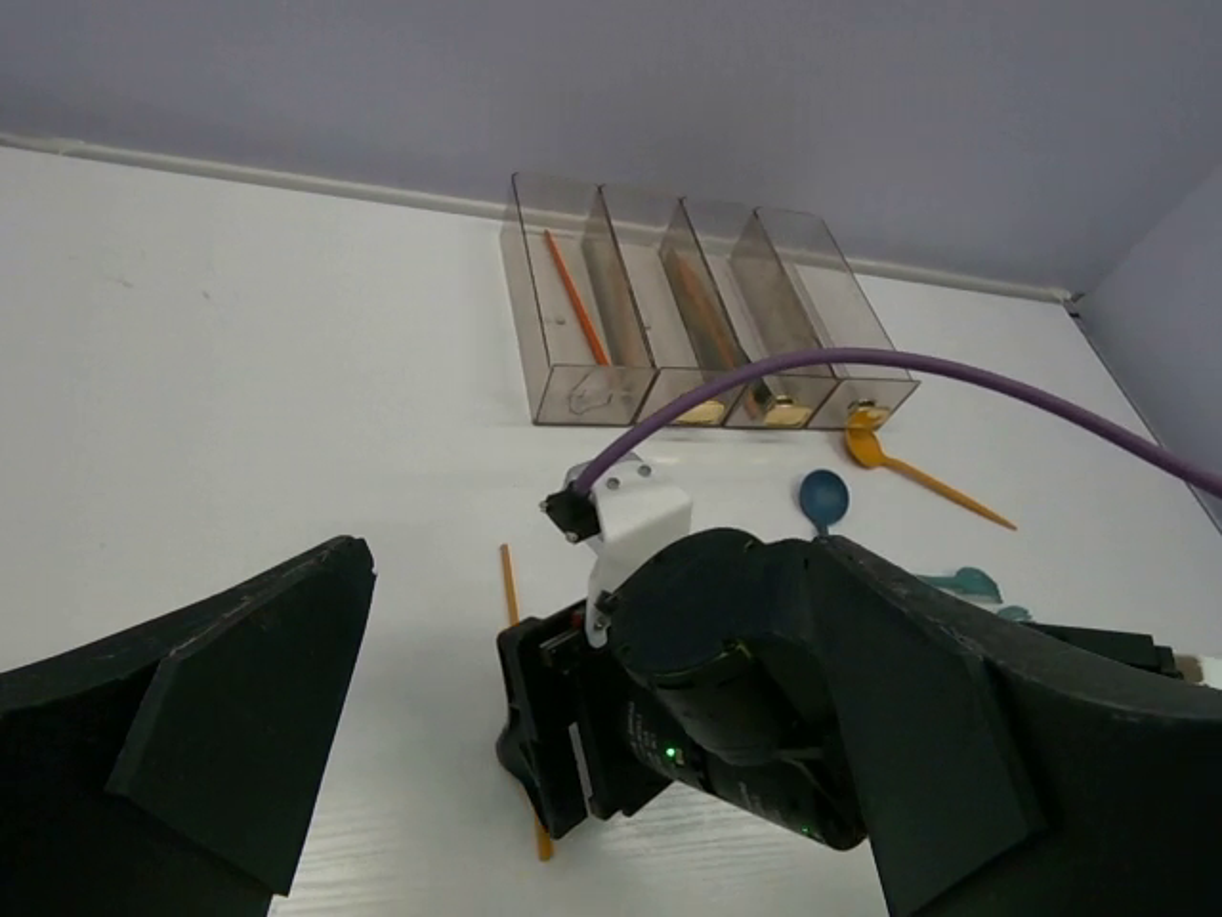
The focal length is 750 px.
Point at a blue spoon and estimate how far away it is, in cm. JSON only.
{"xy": [825, 491], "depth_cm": 57.3}
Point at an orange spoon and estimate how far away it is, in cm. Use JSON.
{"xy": [863, 444], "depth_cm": 62.0}
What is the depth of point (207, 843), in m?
0.09
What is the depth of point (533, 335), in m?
0.55
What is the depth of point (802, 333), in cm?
63.3
